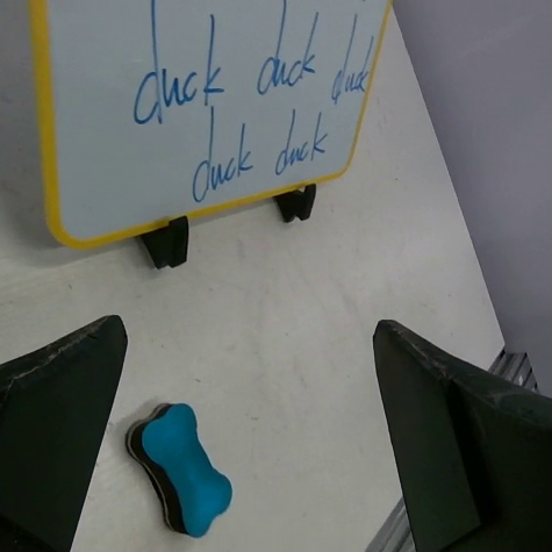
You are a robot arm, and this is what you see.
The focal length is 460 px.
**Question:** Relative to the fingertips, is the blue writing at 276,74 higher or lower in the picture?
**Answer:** Higher.

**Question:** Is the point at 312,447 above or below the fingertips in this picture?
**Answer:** Below.

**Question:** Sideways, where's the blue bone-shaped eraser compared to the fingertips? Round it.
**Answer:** Left: 3 centimeters.

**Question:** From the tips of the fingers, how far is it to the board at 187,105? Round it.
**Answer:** About 16 centimeters.

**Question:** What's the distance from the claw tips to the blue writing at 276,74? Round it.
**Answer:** About 21 centimeters.

